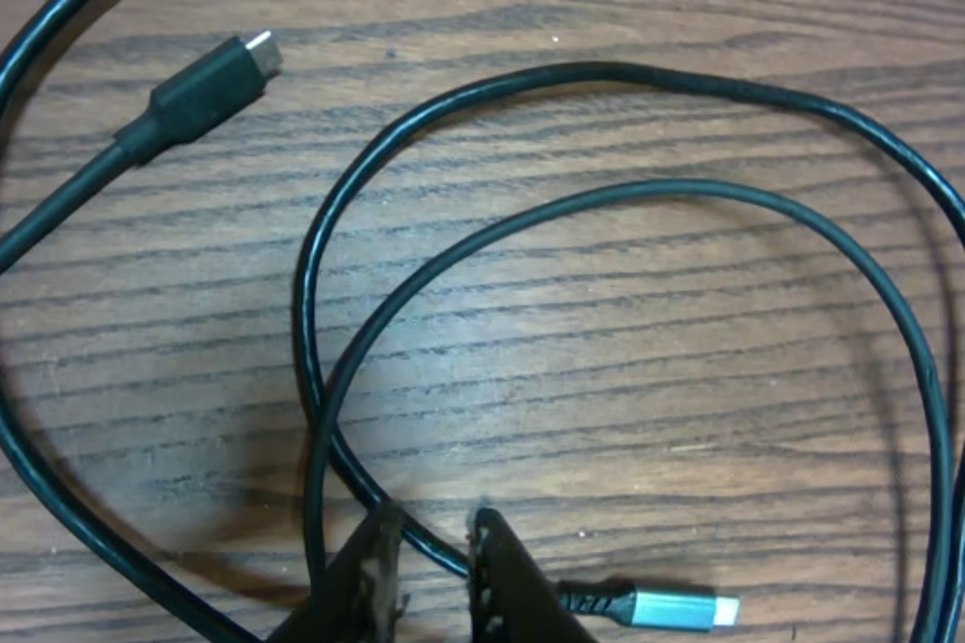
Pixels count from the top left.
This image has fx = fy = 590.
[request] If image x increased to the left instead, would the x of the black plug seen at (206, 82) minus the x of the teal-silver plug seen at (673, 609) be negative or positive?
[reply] positive
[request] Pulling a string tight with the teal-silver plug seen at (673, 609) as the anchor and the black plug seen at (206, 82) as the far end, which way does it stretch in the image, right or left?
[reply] left
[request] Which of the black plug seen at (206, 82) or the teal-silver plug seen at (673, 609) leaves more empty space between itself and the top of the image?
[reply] the teal-silver plug
